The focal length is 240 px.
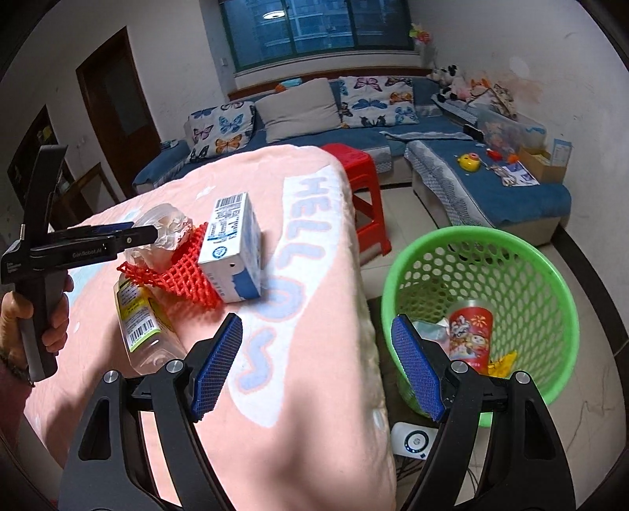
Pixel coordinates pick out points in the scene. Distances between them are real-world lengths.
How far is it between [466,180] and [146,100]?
265.3cm

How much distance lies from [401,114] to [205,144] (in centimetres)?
153.2

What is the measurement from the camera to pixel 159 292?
262 mm

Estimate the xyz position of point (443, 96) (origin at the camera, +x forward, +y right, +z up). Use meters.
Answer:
(1.484, 1.044, 1.297)

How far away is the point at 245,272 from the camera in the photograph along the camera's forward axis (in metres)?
0.207

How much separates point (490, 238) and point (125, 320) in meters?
0.454

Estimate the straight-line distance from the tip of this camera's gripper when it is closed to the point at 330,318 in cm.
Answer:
8.2

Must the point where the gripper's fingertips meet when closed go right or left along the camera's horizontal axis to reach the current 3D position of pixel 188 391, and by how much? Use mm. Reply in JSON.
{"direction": "left", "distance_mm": 44}

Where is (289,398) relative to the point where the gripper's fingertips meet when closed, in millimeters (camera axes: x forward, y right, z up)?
(31, -22, -74)

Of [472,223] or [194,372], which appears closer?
[194,372]

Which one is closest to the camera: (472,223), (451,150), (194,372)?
(194,372)

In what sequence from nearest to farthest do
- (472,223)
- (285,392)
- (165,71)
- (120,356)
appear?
(285,392) < (120,356) < (472,223) < (165,71)

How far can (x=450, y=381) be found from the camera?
0.066 m

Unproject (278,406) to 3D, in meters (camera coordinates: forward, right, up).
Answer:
(0.156, -0.029, -0.116)

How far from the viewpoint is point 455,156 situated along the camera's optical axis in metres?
1.041

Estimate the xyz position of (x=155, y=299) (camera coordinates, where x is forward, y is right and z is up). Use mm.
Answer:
(223, -178, -51)

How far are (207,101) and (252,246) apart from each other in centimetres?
218.7

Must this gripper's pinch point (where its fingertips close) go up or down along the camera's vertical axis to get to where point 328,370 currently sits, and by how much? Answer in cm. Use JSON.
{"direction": "down", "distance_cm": 5.4}

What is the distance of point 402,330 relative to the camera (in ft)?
0.333

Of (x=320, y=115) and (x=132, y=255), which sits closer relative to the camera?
(x=132, y=255)

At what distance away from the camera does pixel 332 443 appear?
0.129 m

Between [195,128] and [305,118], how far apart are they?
920 mm

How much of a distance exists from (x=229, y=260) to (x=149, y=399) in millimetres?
146

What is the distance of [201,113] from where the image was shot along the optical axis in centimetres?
159.8

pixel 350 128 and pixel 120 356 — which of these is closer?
pixel 120 356

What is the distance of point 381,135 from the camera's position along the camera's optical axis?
137.3cm

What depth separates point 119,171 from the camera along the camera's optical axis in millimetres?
2025
